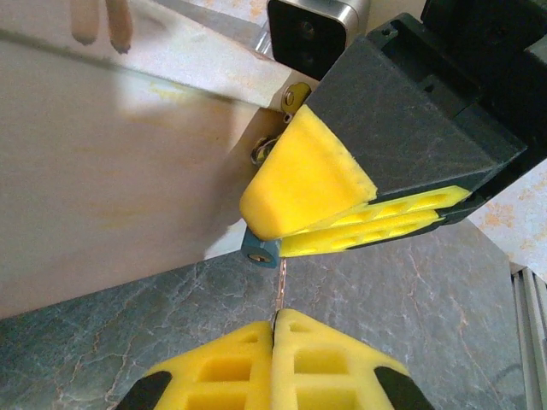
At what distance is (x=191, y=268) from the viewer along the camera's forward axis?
0.211 meters

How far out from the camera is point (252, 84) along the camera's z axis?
0.326 feet

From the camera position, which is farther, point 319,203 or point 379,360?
point 319,203

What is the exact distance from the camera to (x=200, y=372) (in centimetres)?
6.8

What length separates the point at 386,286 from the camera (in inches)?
12.56

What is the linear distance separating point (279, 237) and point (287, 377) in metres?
0.048

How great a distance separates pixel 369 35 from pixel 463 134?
0.145ft

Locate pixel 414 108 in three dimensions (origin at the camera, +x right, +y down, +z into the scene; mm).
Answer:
(42, -28, 96)

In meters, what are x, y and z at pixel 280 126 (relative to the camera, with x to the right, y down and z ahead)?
(0.004, -0.029, 0.124)

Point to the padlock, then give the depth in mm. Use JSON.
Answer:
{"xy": [257, 249], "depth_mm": 110}

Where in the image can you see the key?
(281, 286)

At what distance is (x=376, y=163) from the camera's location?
92 millimetres

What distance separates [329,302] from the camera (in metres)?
0.260

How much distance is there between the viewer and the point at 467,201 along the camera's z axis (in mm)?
121

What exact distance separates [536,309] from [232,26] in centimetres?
69.4

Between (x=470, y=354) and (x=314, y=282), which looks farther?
(x=470, y=354)

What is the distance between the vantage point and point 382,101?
98 mm

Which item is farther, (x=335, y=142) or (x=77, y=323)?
(x=77, y=323)

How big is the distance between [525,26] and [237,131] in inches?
3.19
